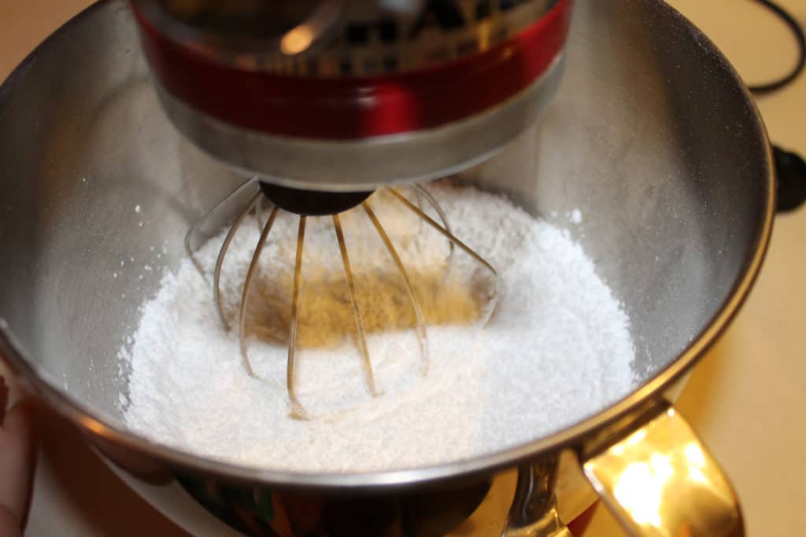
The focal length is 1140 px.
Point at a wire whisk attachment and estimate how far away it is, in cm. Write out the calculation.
Location: (354, 280)
Opposite edges: (194, 263), (497, 285)
Apparent size = √((497 − 194)² + (285 − 263)²) = 304 px
Actual size ≈ 11.0 cm
Depth = focal length × actual size / apparent size = 1140 × 11.0 / 304 = 41.2 cm
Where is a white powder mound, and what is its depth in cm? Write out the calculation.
Location: (412, 413)
Opposite edges: (130, 377), (626, 316)
Apparent size = √((626 − 130)² + (377 − 316)²) = 500 px
Actual size ≈ 17.3 cm
Depth = focal length × actual size / apparent size = 1140 × 17.3 / 500 = 39.4 cm
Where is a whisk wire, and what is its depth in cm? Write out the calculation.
Location: (292, 330)
Opposite edges: (292, 415), (301, 215)
Apparent size = √((301 − 292)² + (415 − 215)²) = 200 px
Actual size ≈ 6.3 cm
Depth = focal length × actual size / apparent size = 1140 × 6.3 / 200 = 35.9 cm
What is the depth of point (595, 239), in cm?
42.4
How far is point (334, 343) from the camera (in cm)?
40.4
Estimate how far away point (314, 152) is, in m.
0.265
